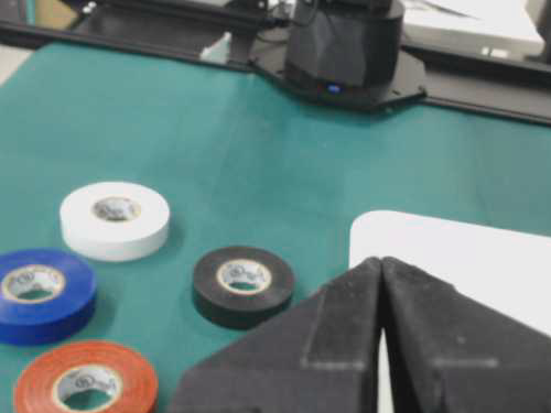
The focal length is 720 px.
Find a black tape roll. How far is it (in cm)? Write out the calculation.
Position in the image: (244, 284)
Endpoints: (193, 287), (293, 287)
Size in the image = 293 - 193 = 100 px
Physical size ≈ 6.8 cm
Distance = focal length × physical size / size in the image = 720 × 6.8 / 100 = 49.0 cm
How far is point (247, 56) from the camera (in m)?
0.867
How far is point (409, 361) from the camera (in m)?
0.118
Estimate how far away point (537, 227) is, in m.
0.663
